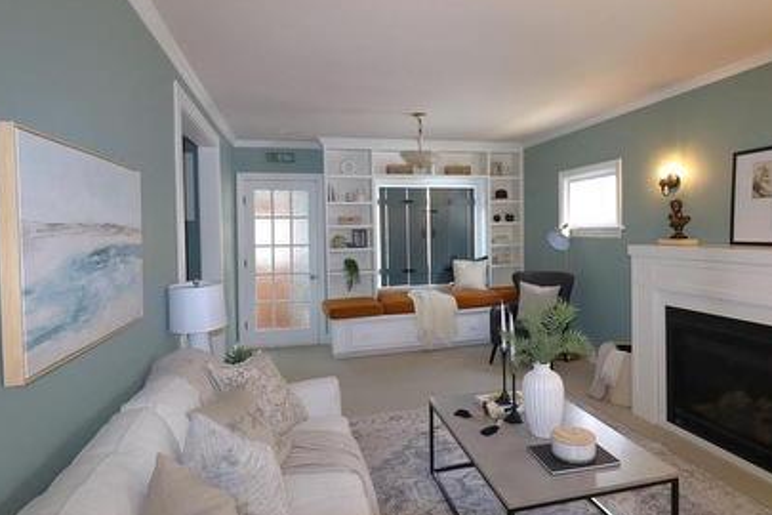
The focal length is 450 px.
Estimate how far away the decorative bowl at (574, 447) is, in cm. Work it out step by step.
Edge pixels: (551, 444), (597, 444)
Real span ≈ 18.5 cm
Span in the image = 597 − 551 = 46 px
Distance from the camera = focal length × real span ÷ span in the image = 450 × 18.5 ÷ 46 = 181.0 cm
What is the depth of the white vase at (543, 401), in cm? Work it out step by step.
Edge pixels: (541, 363), (546, 439)
Real span ≈ 34.3 cm
Span in the image = √((546 − 541)² + (439 − 363)²) = 76 px
Distance from the camera = focal length × real span ÷ span in the image = 450 × 34.3 ÷ 76 = 203.1 cm
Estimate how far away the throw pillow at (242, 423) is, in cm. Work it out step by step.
Edge pixels: (204, 402), (289, 446)
Real span ≈ 36.1 cm
Span in the image = √((289 − 204)² + (446 − 402)²) = 96 px
Distance from the camera = focal length × real span ÷ span in the image = 450 × 36.1 ÷ 96 = 169.2 cm
